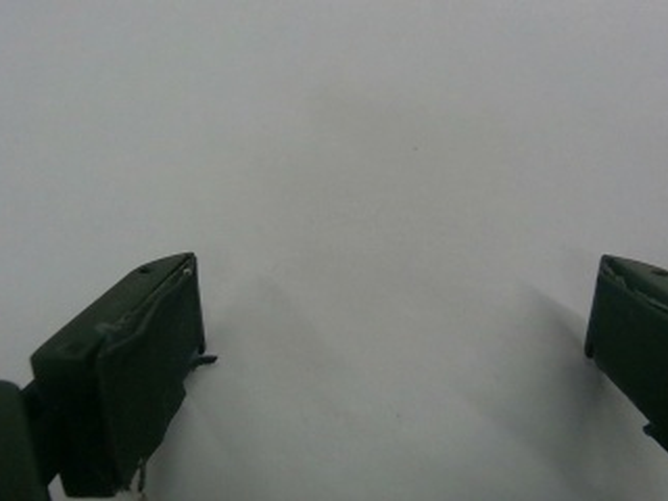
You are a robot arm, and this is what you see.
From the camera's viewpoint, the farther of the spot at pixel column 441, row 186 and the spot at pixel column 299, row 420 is the spot at pixel column 441, row 186.
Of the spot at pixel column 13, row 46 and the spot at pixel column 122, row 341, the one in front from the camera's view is the spot at pixel column 122, row 341.
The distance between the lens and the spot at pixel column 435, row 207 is 4.9 in.
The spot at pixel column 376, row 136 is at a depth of 5.3 in.
